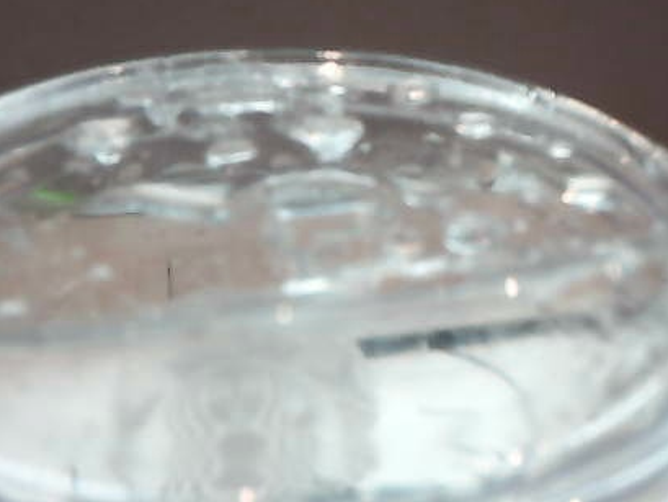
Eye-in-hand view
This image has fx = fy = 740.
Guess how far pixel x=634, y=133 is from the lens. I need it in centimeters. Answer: 46 centimeters.
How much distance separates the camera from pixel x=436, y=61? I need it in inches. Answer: 16 inches.
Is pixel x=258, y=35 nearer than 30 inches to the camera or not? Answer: Yes.
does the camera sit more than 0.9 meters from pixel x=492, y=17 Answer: No.
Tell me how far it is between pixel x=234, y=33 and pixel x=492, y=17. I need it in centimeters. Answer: 14 centimeters.
